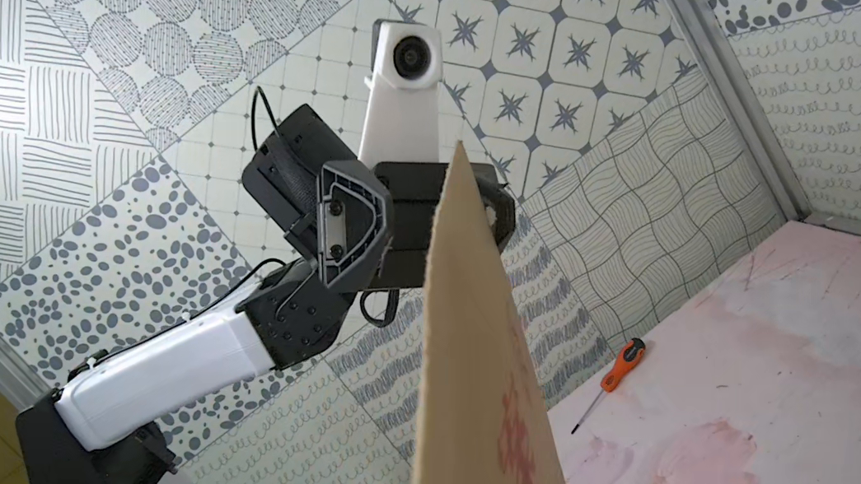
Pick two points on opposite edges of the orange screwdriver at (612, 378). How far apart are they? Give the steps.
Physical size ≈ 15.5 cm
Edge pixels: (571, 432), (643, 340)
Size in pixels = √((643 − 571)² + (432 − 340)²) = 117 px
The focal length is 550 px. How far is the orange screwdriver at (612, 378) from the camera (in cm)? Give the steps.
Distance from the camera = focal length × physical size / size in pixels = 550 × 15.5 / 117 = 72.9 cm
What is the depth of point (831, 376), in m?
0.564
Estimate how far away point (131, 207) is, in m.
0.730
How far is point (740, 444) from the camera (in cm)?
57.2
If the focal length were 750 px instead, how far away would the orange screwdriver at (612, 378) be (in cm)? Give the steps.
Distance from the camera = focal length × physical size / size in pixels = 750 × 15.5 / 117 = 99.4 cm
